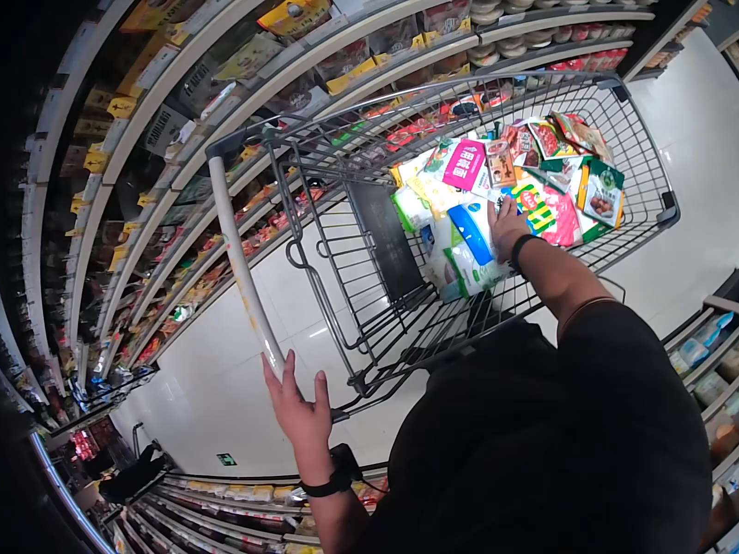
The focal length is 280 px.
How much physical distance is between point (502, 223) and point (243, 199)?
3.066 feet

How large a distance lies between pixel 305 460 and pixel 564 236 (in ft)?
2.308

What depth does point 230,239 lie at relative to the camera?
40.2 cm

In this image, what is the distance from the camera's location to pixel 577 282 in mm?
258

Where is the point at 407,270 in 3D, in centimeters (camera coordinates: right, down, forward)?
(8.3, -1.5, 62.3)

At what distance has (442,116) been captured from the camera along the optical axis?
3.269 feet

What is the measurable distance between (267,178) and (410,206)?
0.609 m

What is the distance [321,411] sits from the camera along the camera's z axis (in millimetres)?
368

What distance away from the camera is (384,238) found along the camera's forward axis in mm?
589

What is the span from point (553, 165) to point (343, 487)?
30.47 inches

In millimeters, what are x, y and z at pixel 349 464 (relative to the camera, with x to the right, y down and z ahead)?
(-44, 308, 395)

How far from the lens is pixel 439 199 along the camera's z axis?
64.3 centimetres

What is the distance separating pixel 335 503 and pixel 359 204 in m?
0.538

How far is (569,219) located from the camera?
0.547m

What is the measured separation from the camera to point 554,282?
0.975 ft

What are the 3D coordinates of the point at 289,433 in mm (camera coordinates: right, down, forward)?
(-123, 222, 354)

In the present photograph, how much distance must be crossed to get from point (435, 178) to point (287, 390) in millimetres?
552

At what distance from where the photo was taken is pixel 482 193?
23.36 inches
